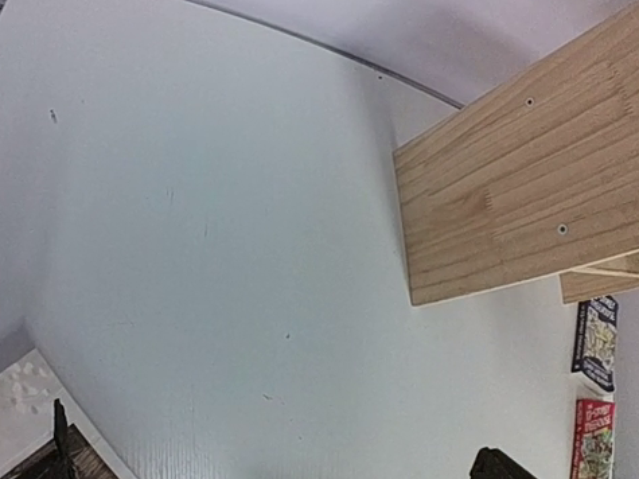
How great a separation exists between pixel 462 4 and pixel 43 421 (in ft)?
2.063

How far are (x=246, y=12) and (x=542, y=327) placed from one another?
0.638 meters

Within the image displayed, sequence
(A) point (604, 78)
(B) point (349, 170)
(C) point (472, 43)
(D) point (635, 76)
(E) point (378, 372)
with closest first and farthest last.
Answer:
1. (D) point (635, 76)
2. (A) point (604, 78)
3. (E) point (378, 372)
4. (B) point (349, 170)
5. (C) point (472, 43)

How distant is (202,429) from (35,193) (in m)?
0.250

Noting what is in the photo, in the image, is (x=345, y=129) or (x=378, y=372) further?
(x=345, y=129)

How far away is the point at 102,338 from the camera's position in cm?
33.9

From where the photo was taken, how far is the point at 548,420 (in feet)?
2.076

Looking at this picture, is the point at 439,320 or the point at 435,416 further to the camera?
the point at 439,320

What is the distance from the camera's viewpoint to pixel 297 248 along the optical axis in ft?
1.524

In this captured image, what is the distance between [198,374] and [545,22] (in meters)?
0.619

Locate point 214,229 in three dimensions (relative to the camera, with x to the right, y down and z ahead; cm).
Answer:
(-9.8, -1.0, 42.0)

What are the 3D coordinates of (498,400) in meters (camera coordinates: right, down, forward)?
(0.249, 0.218, 0.575)

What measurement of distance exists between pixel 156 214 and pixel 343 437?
28.4cm

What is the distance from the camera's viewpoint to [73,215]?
0.351 meters

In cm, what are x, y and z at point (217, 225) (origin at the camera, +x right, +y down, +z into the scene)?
(-9.6, -1.3, 42.3)

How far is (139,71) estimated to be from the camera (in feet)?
1.374

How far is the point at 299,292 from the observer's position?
452 millimetres

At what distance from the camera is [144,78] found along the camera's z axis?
42.1 cm

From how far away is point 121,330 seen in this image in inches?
13.75

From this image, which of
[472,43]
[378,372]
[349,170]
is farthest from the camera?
[472,43]

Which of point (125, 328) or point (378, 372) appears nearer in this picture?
point (125, 328)

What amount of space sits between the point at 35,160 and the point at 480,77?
62.6 centimetres

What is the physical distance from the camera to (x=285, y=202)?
1.550 feet
